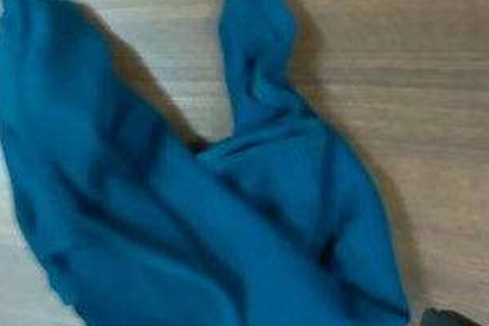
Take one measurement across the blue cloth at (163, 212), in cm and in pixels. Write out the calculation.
Real size: about 27.8 cm
Edges: (30, 245), (361, 164)
Size in pixels = sqrt((361 - 30)^2 + (245 - 164)^2) = 341 px
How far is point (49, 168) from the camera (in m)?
0.425
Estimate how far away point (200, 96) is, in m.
0.429
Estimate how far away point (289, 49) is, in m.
0.387
